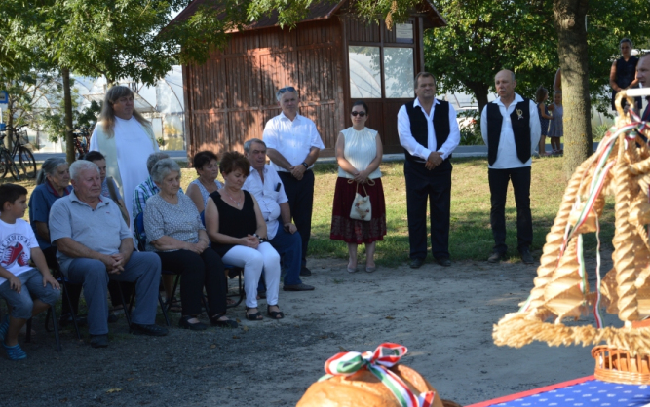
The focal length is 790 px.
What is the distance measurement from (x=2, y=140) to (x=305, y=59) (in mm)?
8076

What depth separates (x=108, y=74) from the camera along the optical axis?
1602cm

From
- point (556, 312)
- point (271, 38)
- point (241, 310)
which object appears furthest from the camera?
point (271, 38)

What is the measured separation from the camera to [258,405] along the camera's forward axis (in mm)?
4583

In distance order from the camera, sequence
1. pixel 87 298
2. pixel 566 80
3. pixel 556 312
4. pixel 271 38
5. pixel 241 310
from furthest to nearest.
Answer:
pixel 271 38
pixel 566 80
pixel 241 310
pixel 87 298
pixel 556 312

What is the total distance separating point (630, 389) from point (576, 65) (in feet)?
31.8

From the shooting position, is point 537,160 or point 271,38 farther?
point 271,38

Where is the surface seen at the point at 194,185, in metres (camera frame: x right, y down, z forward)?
(-1.28, -0.18, 7.71)

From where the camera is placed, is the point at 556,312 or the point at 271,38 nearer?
the point at 556,312

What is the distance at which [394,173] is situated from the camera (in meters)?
16.1

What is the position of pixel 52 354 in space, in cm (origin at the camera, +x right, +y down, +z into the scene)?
(-207, 115, 593)

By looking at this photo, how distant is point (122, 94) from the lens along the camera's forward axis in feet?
24.8

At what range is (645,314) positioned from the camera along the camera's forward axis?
3.00 metres

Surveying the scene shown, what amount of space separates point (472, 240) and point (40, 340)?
245 inches

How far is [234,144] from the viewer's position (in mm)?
20918

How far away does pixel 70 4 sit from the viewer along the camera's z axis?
14988 mm

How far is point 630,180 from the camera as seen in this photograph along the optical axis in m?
2.89

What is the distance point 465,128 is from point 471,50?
432cm

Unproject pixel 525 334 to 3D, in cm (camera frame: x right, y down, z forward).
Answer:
(68, 44, 264)

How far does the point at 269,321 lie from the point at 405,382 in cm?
476

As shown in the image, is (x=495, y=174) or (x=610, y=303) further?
(x=495, y=174)

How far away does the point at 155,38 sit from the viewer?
16.5 m

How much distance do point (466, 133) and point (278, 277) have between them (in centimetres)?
2550
